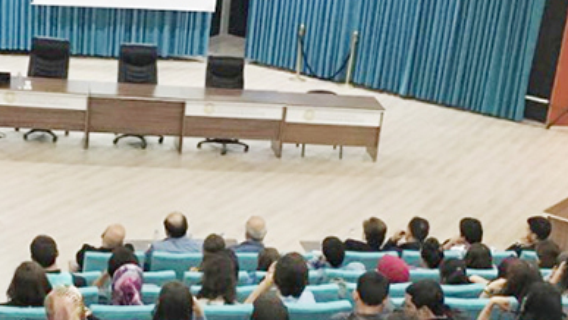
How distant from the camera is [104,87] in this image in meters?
9.91

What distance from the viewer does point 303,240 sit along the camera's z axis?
26.3 ft

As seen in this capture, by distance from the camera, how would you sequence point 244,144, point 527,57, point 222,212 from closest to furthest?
point 222,212, point 244,144, point 527,57

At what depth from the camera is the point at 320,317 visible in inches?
178

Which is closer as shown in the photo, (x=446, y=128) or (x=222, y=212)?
(x=222, y=212)

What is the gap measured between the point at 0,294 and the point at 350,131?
4888 mm

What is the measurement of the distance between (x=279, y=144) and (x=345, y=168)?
752 mm

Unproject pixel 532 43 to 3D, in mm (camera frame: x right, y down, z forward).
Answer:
(3268, -1556, 12741)

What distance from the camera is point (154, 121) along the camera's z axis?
9.82m

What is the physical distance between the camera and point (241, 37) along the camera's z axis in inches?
630

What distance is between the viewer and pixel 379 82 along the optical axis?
14.0 metres

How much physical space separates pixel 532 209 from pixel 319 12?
19.5 feet

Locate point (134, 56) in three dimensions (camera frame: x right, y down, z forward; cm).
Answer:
(-167, -115, 1033)

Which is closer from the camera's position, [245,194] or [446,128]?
[245,194]

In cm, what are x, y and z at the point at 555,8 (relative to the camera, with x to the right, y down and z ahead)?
(355, -200, 1263)

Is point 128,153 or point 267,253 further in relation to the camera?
point 128,153

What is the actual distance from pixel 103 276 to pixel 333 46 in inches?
385

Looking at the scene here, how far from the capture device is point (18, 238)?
7369mm

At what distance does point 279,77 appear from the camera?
14.3 m

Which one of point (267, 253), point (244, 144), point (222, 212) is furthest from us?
point (244, 144)

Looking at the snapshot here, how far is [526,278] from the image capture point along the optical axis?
480 centimetres

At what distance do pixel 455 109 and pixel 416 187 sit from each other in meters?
3.88

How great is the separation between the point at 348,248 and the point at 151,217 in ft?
6.69
